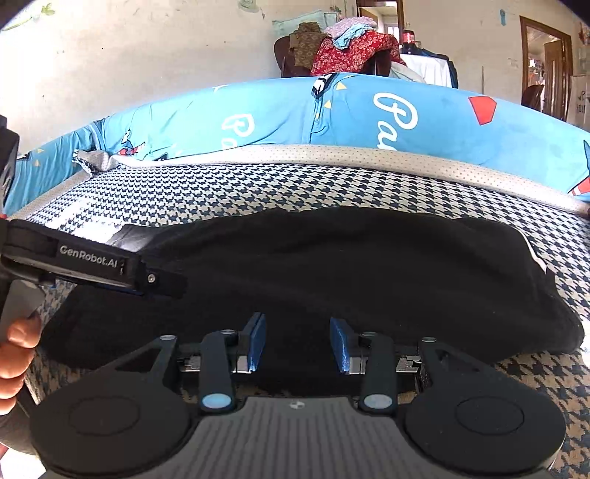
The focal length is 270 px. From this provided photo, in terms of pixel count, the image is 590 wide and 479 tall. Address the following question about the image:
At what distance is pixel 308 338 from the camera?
0.18 m

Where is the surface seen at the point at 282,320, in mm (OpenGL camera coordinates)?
(-10, -47, -196)

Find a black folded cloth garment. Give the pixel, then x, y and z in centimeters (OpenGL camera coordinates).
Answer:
[332,273], at (3.0, -1.4, -22.6)

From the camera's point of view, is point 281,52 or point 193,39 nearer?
point 193,39

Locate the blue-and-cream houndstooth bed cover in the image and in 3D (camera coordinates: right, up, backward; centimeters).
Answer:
(295, 188), at (-0.1, 10.0, -40.0)

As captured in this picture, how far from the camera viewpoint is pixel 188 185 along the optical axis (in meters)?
0.46

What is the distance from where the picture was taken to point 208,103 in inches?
20.98

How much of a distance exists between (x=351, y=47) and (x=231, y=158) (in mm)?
1000

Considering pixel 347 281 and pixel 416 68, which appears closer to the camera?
pixel 347 281

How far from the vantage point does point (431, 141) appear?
1.350 ft

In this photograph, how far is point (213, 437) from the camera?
44mm

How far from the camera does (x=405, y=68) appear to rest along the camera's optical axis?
1002 millimetres

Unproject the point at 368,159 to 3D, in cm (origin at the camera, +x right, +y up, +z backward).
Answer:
(12.3, 16.5, -43.9)

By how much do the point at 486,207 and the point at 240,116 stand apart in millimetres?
488

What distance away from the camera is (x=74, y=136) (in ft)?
1.90

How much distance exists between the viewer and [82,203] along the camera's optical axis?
1.536ft

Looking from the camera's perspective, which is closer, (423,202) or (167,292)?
(167,292)

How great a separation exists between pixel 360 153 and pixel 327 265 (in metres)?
0.29

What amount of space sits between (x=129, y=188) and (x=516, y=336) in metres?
0.66
